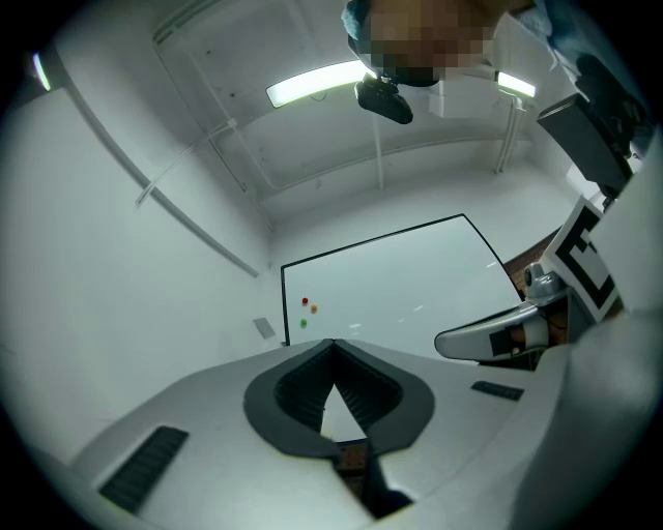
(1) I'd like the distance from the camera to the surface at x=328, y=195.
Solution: 2.054 metres
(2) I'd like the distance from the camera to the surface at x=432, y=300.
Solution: 0.614 metres
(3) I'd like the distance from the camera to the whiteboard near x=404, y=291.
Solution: 0.666 metres
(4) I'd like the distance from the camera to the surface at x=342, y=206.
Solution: 2.049 metres
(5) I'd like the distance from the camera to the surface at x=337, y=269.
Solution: 0.796 metres
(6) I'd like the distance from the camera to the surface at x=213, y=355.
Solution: 0.789 metres
